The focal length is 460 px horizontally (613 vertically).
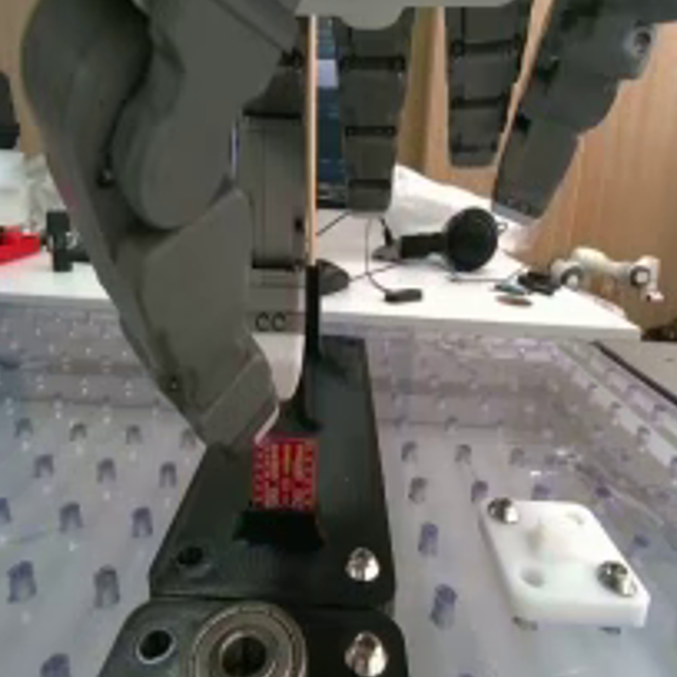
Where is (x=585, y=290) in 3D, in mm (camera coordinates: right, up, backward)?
(1327, 195, -2414)

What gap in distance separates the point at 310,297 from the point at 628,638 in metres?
0.196

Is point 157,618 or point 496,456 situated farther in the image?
point 496,456

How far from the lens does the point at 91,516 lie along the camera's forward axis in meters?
0.159

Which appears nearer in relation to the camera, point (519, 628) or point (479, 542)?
point (519, 628)

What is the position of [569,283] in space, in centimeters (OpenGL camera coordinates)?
(119.3, 21.4, -232.8)

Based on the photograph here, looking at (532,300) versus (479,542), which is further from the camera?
(532,300)

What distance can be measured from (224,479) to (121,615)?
0.156ft

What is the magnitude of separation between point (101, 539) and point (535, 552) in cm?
14.1

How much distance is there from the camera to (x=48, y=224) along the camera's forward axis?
974mm

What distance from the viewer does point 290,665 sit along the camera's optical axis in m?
0.086

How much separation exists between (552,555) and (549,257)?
2747mm

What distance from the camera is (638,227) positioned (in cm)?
263.1

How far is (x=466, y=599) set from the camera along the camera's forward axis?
13.6cm

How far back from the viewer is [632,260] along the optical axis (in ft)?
8.736

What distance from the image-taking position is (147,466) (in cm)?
18.6

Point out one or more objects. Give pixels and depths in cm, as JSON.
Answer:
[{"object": "black fixture", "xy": [353, 449], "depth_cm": 18.7}, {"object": "small red pcb board", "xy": [287, 472], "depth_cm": 14.3}]

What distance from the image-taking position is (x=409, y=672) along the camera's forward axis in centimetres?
11.5
